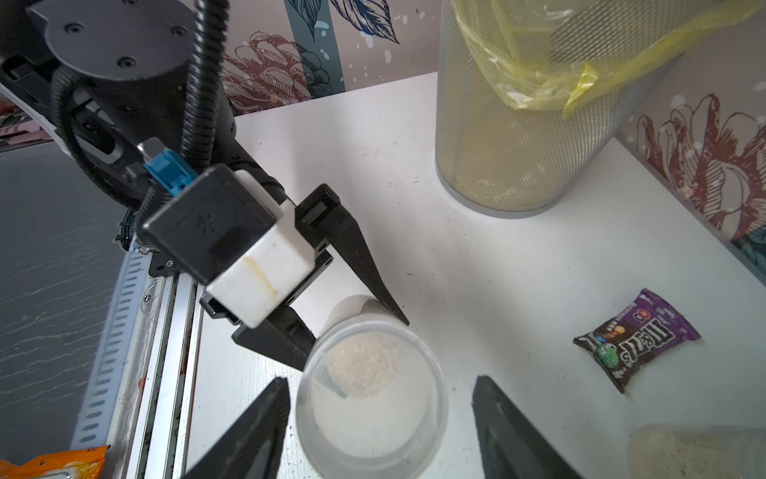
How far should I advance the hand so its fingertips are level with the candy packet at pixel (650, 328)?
About 164 millimeters

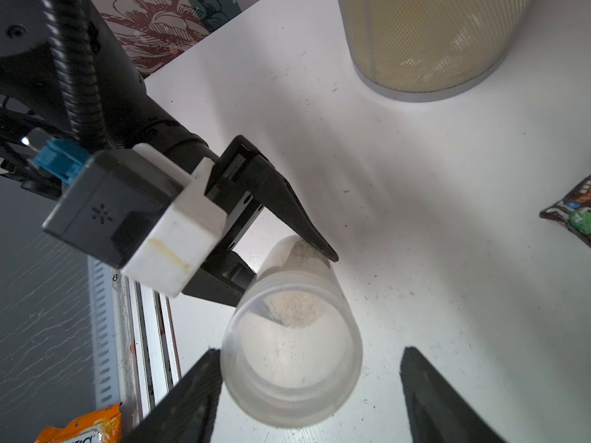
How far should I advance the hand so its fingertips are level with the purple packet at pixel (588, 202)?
About 155 millimeters

